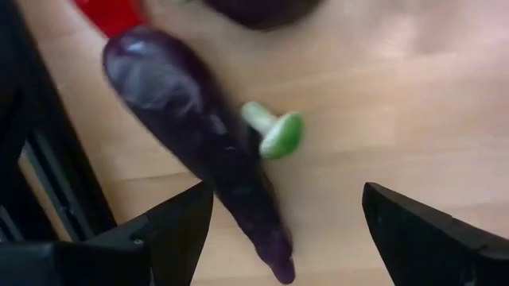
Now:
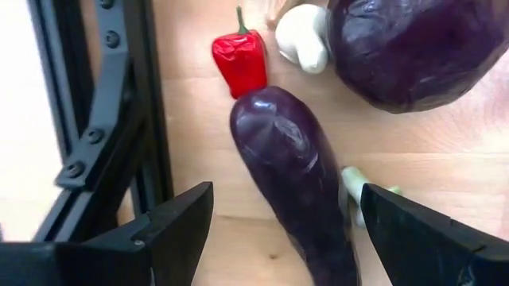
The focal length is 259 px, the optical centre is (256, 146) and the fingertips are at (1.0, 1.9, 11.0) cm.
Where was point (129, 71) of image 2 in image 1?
out of view
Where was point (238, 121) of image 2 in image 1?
[109, 67]
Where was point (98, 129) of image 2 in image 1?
out of view
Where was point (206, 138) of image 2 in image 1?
[103, 98]
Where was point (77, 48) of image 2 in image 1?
out of view
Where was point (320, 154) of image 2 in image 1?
[205, 90]
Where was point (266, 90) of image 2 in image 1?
[134, 30]
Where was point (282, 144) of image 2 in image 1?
[157, 85]
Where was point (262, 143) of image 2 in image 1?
[136, 86]
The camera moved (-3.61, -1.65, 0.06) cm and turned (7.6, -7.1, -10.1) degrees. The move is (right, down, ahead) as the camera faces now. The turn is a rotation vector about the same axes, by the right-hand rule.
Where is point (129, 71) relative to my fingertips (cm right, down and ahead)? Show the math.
Same point in image 1: out of view, so can't triangulate
Depth by eye ≈ 14.7 cm
Right of the camera = (x - centre x) · depth / focal length = (129 - 256) · 14.7 / 259 = -7.2 cm
Down from the camera = (y - centre y) · depth / focal length = (71 - 146) · 14.7 / 259 = -4.3 cm
Offset = (right, down, depth) - fingertips = (-7.2, -4.3, 14.7) - (1.0, 1.9, 11.0) = (-8.2, -6.2, 3.7) cm
Between the fingers? no
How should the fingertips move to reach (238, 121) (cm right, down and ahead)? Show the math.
Same point in image 1: (109, 67)
Lens distortion: small
With the camera's turn undone = (109, 67) rotated by (-7.6, 7.1, 10.1) degrees = (164, 87)
Parallax in x = 164 - 238 = -74 px
Pixels from centre = 164 - 256 = -92 px
Depth = (focal length · move right - pixels from centre · move ahead) / parallax = (259 · (-3.61) - (-92) · 0.06) / (-74) = (-934.99 - (-5.52)) / (-74) = -929.47 / (-74) = 12.6 cm
Right of the camera = (x - centre x) · depth / focal length = (238 - 256) · 12.6 / 259 = -0.9 cm
Down from the camera = (y - centre y) · depth / focal length = (121 - 146) · 12.6 / 259 = -1.2 cm
Offset = (right, down, depth) - fingertips = (-0.9, -1.2, 12.6) - (1.0, 1.9, 11.0) = (-1.9, -3.1, 1.6) cm
Between the fingers? no
